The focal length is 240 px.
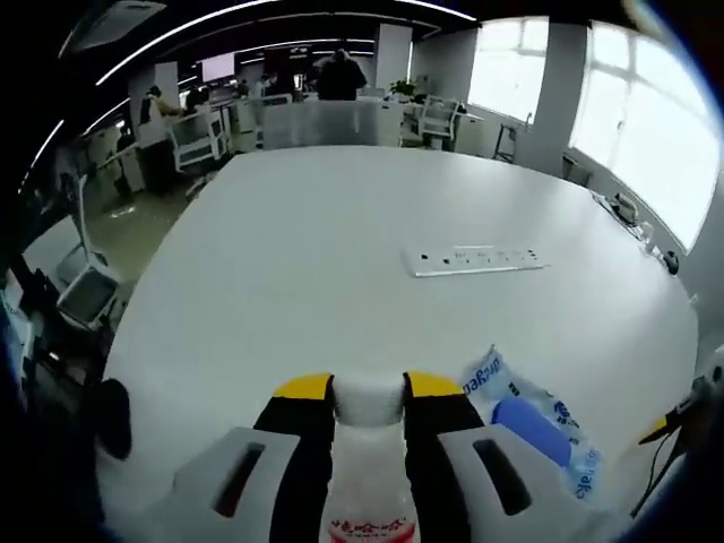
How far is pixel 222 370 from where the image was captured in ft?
0.65

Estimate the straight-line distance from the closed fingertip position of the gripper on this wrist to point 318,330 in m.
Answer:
0.14

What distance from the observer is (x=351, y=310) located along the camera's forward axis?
270mm

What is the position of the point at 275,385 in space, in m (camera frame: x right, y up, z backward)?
(-0.090, -0.113, -0.199)

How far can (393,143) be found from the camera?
280.1 centimetres

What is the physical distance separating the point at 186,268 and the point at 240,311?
5.69 inches

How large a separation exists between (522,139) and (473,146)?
211.0 centimetres

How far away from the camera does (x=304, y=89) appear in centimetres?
221.3

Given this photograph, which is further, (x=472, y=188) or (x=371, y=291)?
(x=472, y=188)

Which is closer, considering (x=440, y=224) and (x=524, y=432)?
(x=524, y=432)

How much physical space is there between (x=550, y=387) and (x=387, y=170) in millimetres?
575

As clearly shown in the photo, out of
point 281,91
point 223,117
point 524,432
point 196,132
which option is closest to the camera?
point 524,432

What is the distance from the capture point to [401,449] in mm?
163

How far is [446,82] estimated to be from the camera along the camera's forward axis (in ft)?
12.04

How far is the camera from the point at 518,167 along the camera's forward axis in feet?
2.70

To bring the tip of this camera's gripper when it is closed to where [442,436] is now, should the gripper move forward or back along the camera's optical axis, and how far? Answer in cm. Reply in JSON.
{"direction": "back", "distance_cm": 6.9}

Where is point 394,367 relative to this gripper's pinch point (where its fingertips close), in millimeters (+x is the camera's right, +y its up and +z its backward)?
(28, -48, -99)

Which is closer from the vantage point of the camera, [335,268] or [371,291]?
[371,291]

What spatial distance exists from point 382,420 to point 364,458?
4.89 inches

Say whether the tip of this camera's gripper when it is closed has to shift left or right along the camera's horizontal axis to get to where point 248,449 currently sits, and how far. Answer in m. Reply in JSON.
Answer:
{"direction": "left", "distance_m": 0.033}

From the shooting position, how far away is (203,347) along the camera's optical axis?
8.33 inches

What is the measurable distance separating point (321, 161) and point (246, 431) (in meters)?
0.66

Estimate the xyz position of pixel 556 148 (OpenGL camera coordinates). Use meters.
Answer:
(1.184, 0.758, -1.018)

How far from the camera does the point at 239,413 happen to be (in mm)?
171

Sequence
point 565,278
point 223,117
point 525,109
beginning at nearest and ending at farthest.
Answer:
point 565,278 < point 525,109 < point 223,117

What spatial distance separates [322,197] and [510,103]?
3.63 m

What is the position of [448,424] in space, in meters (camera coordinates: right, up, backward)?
(0.025, -0.049, -0.061)
